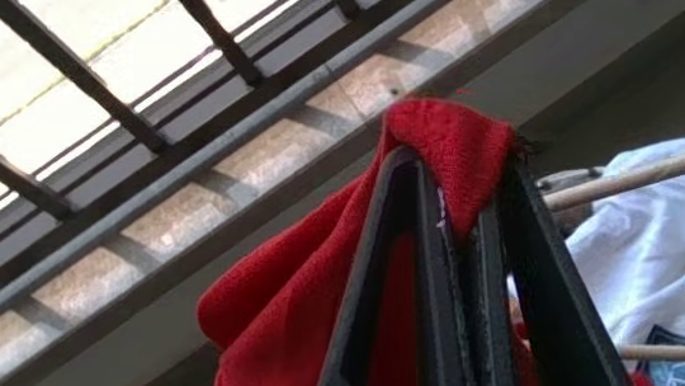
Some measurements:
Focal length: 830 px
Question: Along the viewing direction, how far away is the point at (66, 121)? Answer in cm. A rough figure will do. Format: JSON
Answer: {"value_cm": 91}

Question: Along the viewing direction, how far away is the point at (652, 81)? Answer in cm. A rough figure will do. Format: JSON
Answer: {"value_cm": 114}

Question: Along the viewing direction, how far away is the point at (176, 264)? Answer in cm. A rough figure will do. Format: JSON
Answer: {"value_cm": 94}

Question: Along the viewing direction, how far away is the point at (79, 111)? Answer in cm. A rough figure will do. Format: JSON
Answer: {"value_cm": 91}

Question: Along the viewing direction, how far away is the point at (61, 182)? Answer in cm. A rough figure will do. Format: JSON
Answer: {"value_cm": 96}

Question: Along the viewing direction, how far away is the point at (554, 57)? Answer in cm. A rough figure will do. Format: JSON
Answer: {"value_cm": 101}

